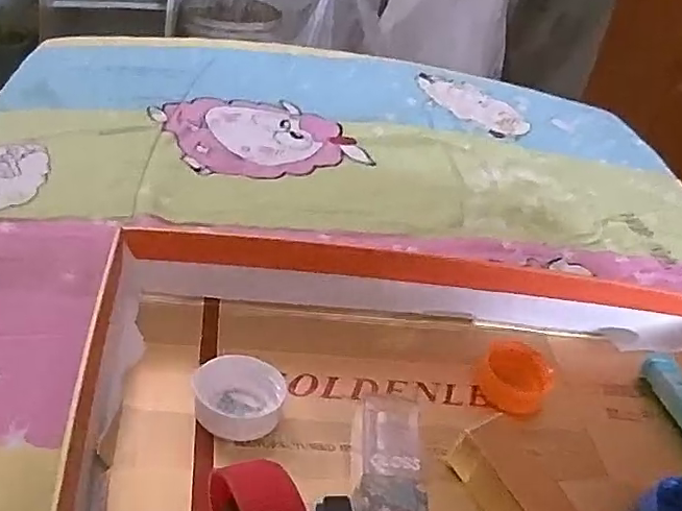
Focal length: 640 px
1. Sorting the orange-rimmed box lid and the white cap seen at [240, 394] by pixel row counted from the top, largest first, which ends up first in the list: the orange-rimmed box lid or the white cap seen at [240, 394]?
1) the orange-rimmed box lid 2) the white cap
2
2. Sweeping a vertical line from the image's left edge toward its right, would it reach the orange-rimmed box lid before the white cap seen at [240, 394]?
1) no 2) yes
1
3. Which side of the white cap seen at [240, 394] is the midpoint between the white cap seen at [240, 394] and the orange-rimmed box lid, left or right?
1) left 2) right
2
